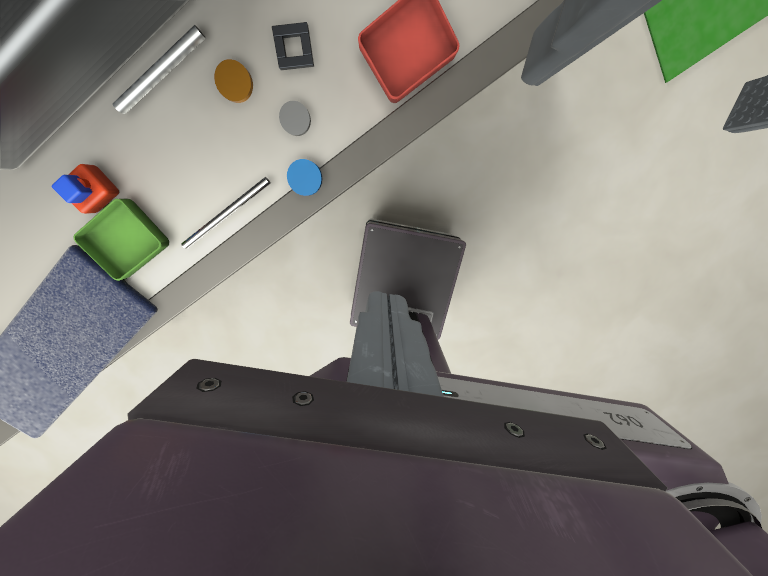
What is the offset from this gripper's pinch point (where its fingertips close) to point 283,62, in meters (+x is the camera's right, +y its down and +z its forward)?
(-0.138, -0.324, 0.207)

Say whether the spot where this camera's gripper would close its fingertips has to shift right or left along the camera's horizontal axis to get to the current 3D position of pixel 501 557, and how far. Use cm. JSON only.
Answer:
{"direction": "right", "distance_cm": 1.7}

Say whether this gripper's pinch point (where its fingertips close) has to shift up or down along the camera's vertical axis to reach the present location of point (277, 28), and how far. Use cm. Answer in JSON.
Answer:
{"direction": "up", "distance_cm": 36.0}

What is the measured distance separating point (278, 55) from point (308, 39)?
0.151ft

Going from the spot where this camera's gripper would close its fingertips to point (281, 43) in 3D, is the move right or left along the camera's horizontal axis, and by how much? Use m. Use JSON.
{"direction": "left", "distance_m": 0.139}

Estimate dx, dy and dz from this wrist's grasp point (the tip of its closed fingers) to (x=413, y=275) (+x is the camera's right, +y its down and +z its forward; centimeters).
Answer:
(11.6, -6.4, 94.4)

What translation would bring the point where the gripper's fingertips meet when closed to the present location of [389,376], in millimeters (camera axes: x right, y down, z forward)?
(2, 16, -87)

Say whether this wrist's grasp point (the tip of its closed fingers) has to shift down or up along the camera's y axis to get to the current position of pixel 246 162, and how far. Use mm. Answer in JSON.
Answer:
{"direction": "up", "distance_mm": 207}

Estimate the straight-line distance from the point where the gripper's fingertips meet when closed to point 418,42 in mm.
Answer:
410

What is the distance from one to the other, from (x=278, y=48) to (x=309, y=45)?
4.2 centimetres

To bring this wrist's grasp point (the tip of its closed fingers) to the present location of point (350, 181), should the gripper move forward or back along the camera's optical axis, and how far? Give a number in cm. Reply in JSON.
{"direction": "forward", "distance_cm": 25.9}

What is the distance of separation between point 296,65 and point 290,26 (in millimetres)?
44

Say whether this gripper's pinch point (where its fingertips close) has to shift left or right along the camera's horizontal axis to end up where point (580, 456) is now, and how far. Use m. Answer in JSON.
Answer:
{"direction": "right", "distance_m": 0.044}

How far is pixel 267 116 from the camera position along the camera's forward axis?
0.419 m

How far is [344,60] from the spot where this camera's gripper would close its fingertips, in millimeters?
399

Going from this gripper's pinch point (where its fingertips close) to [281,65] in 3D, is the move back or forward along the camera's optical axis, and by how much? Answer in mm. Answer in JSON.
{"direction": "forward", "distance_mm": 208}

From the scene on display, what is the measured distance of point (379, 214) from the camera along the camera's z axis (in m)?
1.290

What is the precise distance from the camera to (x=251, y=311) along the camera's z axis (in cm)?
142.7

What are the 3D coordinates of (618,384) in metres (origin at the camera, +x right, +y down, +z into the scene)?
(1.312, 0.540, 1.597)

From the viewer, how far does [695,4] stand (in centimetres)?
106.3
